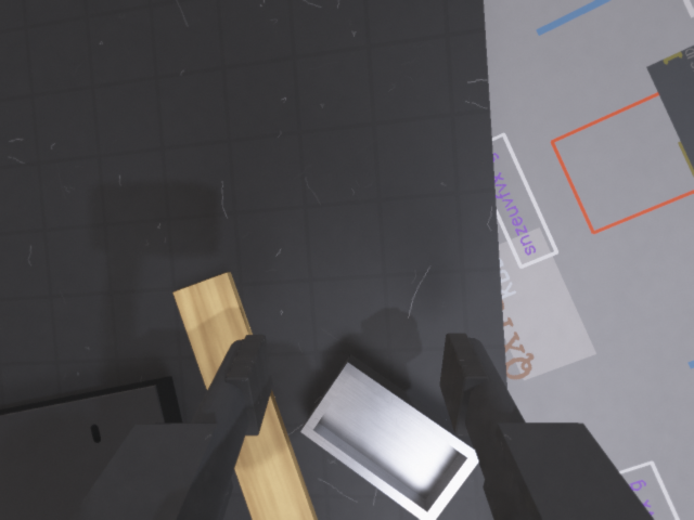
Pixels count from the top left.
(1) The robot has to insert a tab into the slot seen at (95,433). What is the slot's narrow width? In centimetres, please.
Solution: 0.5
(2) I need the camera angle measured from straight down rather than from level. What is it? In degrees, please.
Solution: 7
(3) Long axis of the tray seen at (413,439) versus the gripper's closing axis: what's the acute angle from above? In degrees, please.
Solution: 34
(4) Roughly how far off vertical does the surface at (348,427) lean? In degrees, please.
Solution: 90
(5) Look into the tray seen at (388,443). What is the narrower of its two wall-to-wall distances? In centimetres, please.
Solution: 3.2
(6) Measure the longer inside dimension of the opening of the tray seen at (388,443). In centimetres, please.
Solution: 6.3
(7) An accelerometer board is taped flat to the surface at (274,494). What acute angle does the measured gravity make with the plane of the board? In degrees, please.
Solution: 90
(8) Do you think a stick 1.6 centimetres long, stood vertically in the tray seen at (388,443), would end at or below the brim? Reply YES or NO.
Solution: NO
